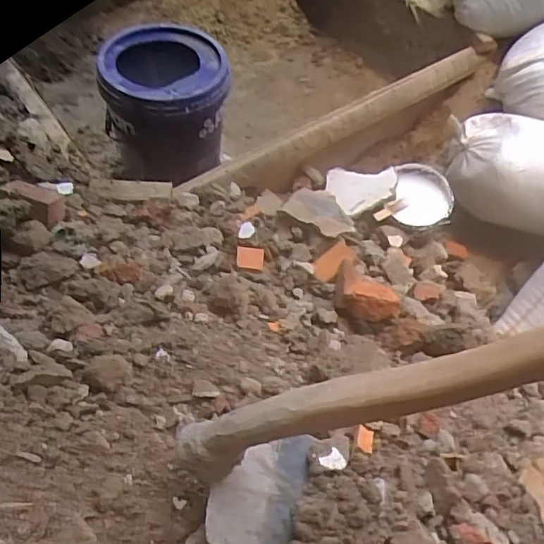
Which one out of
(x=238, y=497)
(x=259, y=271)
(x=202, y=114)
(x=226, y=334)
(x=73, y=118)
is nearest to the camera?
(x=238, y=497)

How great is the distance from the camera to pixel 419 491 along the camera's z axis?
0.634 metres

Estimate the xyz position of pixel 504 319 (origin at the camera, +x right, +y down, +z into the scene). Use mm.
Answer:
(500, 102, 1147)

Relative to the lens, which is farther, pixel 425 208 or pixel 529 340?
pixel 425 208

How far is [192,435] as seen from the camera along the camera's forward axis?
0.566 metres

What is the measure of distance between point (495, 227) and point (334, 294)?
621 millimetres

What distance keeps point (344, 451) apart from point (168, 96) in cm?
82.6

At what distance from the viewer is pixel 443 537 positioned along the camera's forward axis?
1.998ft

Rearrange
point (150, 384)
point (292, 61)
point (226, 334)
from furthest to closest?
1. point (292, 61)
2. point (226, 334)
3. point (150, 384)

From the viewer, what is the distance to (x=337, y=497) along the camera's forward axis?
612 mm

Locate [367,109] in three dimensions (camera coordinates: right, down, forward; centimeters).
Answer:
(22.8, -38.8, 127.7)

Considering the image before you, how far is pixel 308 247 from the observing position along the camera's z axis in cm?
101.0

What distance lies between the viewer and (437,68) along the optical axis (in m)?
1.336

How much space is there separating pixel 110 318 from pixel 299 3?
1502mm

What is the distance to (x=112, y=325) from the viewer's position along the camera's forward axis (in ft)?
2.469

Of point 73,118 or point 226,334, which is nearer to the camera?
point 226,334

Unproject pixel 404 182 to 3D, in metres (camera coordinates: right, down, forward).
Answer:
(0.311, -0.211, 1.257)

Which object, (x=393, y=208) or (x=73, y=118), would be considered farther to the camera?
(x=73, y=118)

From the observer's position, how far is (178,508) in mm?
611

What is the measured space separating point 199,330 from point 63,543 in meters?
0.320

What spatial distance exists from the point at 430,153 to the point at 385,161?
0.129m

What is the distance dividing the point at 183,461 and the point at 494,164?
39.97 inches

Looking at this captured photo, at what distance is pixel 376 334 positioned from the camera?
909 millimetres
